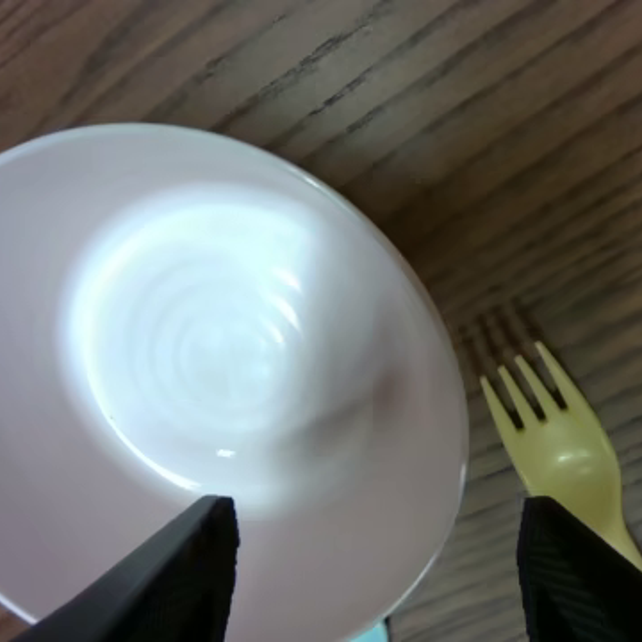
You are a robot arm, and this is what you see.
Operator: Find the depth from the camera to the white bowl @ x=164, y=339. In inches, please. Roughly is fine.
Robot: 6 in
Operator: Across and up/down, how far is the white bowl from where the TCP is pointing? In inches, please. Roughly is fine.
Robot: Left by 2 in, up by 0 in
